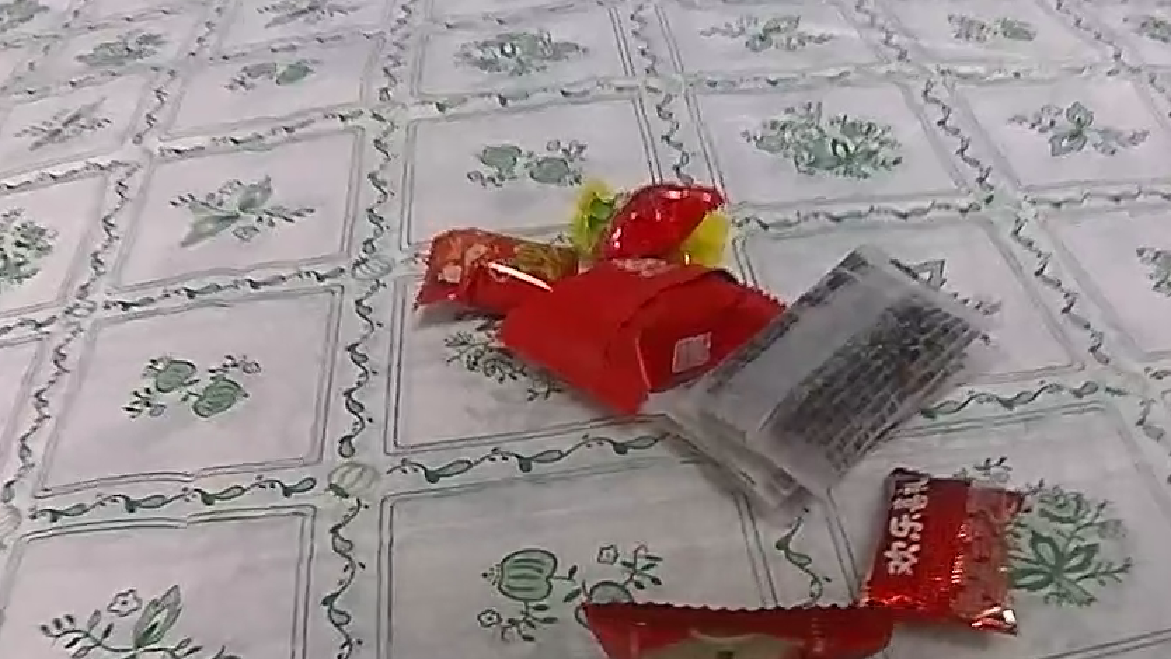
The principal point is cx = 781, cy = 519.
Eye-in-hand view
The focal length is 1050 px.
The camera defines the axes x right, y down, z forward. What's the position of the small red packet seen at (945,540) relative to it in cm? Answer: (4.3, 1.6, 21.9)
